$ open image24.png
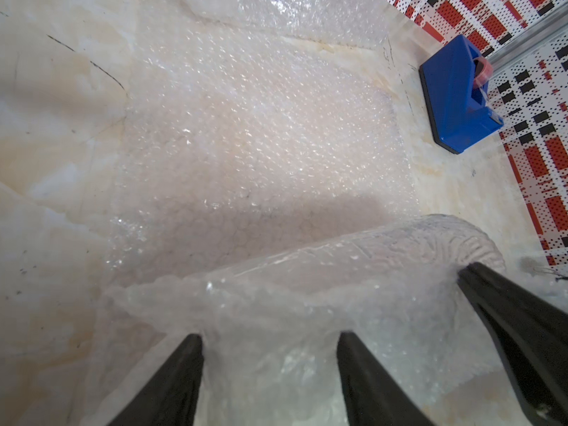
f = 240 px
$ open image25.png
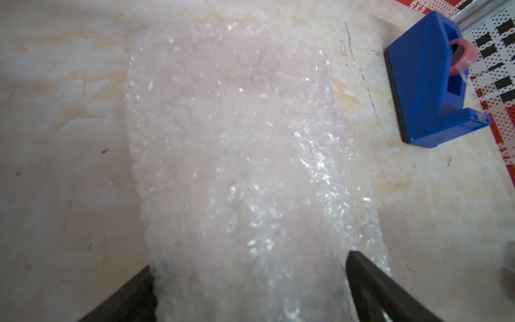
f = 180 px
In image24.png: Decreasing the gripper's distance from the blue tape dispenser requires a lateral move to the right.
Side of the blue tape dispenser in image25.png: right.
